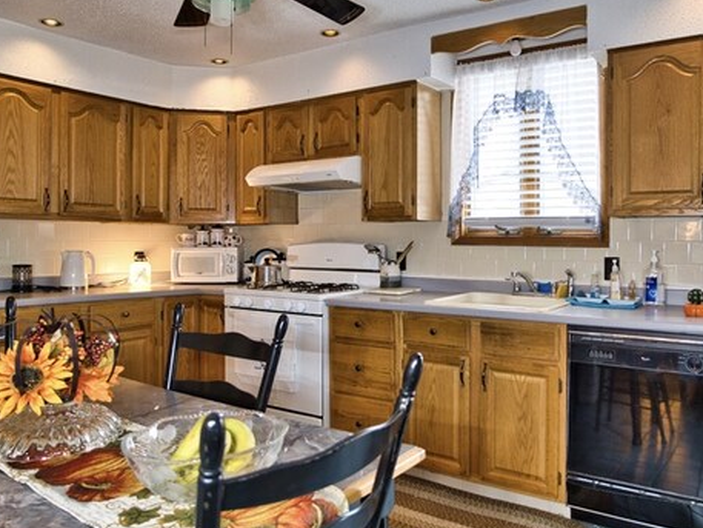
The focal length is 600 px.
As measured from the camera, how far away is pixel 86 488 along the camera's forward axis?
1.11 metres

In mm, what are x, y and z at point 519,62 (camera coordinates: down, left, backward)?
(-1139, -949, -3296)

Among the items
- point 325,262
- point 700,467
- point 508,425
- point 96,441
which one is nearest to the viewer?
point 96,441

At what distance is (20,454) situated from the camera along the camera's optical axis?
1.26 meters

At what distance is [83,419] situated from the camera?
1.40 meters

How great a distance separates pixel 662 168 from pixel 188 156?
3101mm

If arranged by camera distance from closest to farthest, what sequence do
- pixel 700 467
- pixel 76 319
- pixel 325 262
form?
pixel 76 319, pixel 700 467, pixel 325 262

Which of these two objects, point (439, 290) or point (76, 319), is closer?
point (76, 319)

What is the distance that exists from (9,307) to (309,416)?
1773 mm

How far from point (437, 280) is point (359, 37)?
157cm

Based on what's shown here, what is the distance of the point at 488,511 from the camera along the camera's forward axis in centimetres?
269

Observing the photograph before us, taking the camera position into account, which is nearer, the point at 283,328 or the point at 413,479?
the point at 283,328

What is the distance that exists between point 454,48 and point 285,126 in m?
1.31

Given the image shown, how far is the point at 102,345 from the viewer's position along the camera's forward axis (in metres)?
1.46

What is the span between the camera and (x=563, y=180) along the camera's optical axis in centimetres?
318

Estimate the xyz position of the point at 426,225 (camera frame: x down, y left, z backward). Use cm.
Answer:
(-24, -47, -368)

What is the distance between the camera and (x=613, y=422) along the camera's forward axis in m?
2.44

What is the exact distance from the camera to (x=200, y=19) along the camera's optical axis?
2463 millimetres

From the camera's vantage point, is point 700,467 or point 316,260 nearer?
point 700,467

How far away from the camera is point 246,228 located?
187 inches

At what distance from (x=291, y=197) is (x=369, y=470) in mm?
3326

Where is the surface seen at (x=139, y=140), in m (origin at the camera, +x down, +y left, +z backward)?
(-0.84, 1.43, -4.18)

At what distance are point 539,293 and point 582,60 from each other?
1258 millimetres
